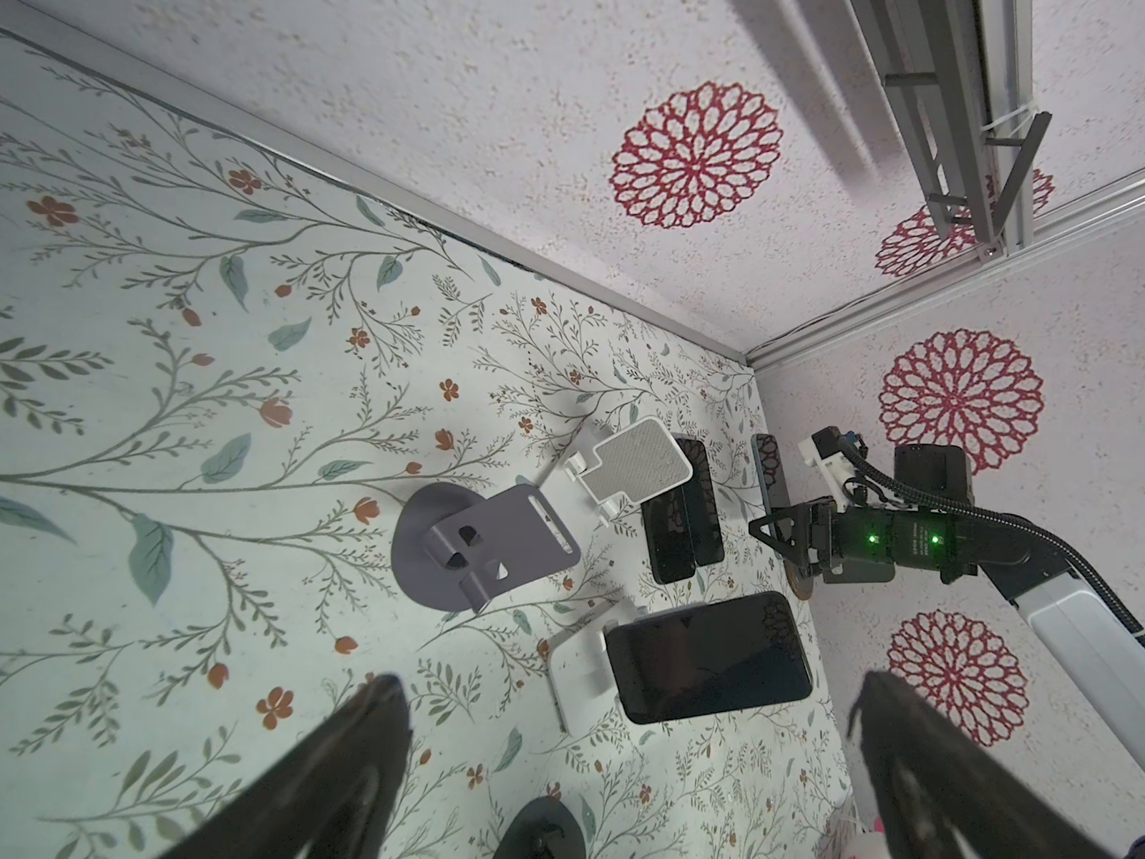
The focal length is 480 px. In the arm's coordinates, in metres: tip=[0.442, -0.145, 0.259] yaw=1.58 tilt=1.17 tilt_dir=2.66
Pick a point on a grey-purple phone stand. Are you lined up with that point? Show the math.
Grey-purple phone stand: at (473, 547)
Where the gripper would land if lowered vertically: (260, 702)
Offset right in the image ≈ 0.074 m
Offset up in the image ≈ 0.079 m
Image right, in the arm's axes = (cos(yaw), sin(yaw)) = (cos(1.58), sin(1.58)) = (-0.009, 1.000)
Image up, in the arm's axes = (-sin(yaw), cos(yaw)) = (-1.000, -0.009)
Move = offset right × image right + offset up × image up = 0.074 × (-0.009, 1.000) + 0.079 × (-1.000, -0.009) = (-0.080, 0.073) m
Target = tip + move = (0.442, -0.145) + (-0.080, 0.073) = (0.362, -0.072) m
Distance to move = √((-0.080)² + 0.073²) = 0.108 m
Lined up (within 0.02 m)? 0.108 ≥ 0.02, so no
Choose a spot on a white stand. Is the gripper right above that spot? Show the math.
White stand: at (577, 663)
Where the gripper would land if lowered vertically: (260, 702)
Offset right in the image ≈ 0.207 m
Offset up in the image ≈ 0.024 m
Image right, in the arm's axes = (cos(yaw), sin(yaw)) = (cos(1.58), sin(1.58)) = (-0.009, 1.000)
Image up, in the arm's axes = (-sin(yaw), cos(yaw)) = (-1.000, -0.009)
Move = offset right × image right + offset up × image up = 0.207 × (-0.009, 1.000) + 0.024 × (-1.000, -0.009) = (-0.026, 0.207) m
Target = tip + move = (0.442, -0.145) + (-0.026, 0.207) = (0.416, 0.062) m
Distance to move = √((-0.026)² + 0.207²) = 0.209 m
Lined up (within 0.02 m)? 0.209 ≥ 0.02, so no
